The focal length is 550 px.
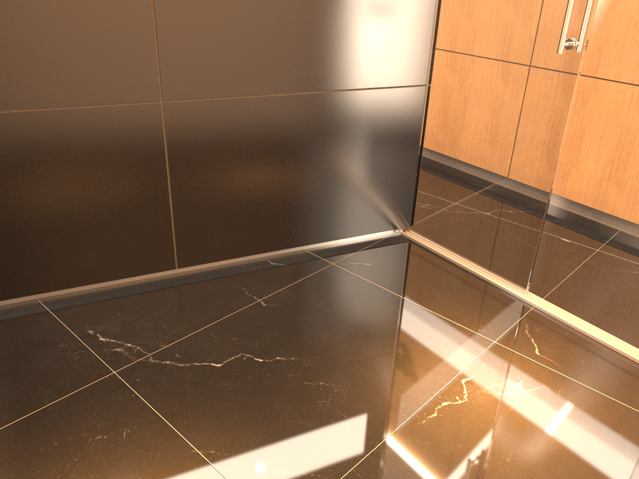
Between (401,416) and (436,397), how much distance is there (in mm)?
188

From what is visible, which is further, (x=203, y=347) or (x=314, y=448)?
(x=203, y=347)

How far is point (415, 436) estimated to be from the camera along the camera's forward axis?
201cm

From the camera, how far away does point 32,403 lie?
6.84ft

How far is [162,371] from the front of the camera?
7.47 ft

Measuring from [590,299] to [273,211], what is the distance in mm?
1741

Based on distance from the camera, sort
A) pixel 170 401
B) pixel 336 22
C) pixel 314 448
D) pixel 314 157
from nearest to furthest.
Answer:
pixel 314 448 → pixel 170 401 → pixel 336 22 → pixel 314 157

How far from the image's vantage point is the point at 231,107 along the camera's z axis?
8.79ft

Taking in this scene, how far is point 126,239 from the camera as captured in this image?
2.73 m

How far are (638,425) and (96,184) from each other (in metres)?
2.48

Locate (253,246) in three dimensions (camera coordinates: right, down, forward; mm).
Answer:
(-365, 40, 3064)

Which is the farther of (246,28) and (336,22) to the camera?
(336,22)

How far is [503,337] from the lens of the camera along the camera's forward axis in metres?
2.57

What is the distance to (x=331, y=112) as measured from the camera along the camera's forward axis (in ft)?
9.58

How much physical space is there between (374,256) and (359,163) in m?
0.55

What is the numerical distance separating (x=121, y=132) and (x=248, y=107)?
2.00 ft

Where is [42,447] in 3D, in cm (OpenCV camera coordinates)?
(-95, 72, 190)

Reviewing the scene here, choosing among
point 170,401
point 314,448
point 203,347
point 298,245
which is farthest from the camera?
point 298,245

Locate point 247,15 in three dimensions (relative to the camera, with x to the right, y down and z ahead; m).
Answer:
(-0.33, -1.02, 2.53)

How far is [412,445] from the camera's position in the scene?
6.47 ft

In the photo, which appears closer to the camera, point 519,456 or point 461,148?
point 519,456

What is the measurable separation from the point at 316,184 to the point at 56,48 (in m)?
1.41

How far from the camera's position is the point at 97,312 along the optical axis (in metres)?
2.63
